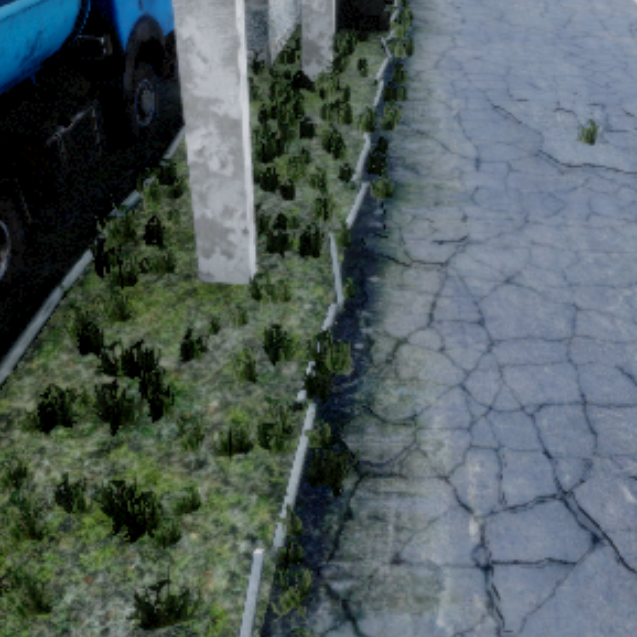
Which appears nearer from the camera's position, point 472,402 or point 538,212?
point 472,402

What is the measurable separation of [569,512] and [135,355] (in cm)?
446

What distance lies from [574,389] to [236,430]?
3342 millimetres

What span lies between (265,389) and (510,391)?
95.6 inches

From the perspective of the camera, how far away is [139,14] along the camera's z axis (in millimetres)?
10478

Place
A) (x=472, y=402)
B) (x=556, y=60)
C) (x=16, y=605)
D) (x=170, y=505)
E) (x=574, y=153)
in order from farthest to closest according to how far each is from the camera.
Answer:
(x=556, y=60), (x=574, y=153), (x=472, y=402), (x=170, y=505), (x=16, y=605)

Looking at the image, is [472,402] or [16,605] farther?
[472,402]

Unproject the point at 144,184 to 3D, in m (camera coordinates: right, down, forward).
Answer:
(-2.38, -1.96, 10.26)

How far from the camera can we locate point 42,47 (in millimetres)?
8698

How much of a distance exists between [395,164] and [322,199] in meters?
2.07

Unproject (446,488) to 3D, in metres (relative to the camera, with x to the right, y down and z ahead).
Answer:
(1.14, 1.41, 6.27)

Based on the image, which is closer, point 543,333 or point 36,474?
point 36,474

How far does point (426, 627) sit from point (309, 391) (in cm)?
241

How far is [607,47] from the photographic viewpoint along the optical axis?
16.5 meters

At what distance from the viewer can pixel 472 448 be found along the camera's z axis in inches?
259

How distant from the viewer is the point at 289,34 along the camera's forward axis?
16.4 metres

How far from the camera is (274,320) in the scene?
8.08 metres

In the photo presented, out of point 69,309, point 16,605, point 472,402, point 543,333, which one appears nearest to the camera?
point 16,605

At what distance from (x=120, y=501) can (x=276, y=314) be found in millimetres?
2756

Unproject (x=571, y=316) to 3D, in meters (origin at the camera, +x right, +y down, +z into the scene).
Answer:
(2.99, -0.03, 8.02)

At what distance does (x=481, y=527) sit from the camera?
19.6 feet

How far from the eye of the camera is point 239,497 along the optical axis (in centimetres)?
632

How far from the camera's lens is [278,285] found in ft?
27.3
